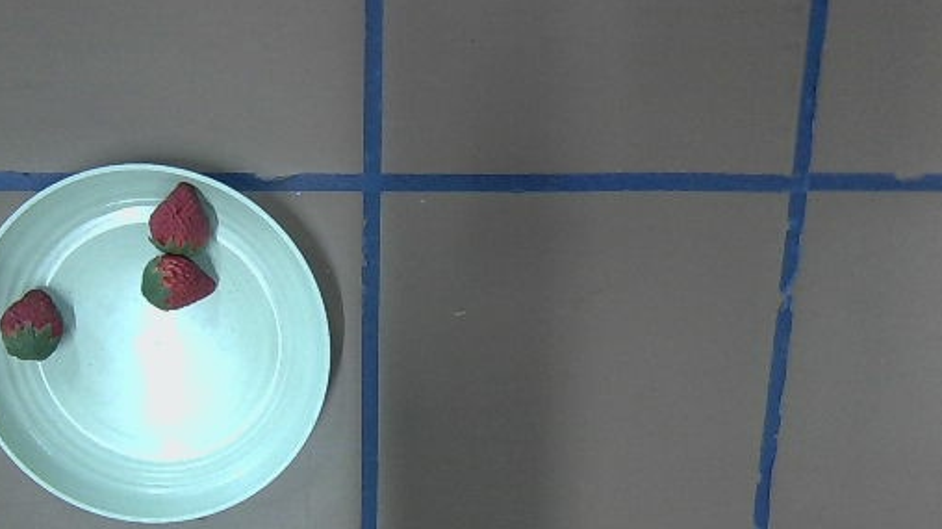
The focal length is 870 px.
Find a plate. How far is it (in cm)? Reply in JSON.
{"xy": [216, 442], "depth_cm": 49.8}
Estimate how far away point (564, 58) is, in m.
0.464
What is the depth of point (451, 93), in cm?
46.6
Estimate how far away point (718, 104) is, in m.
0.471
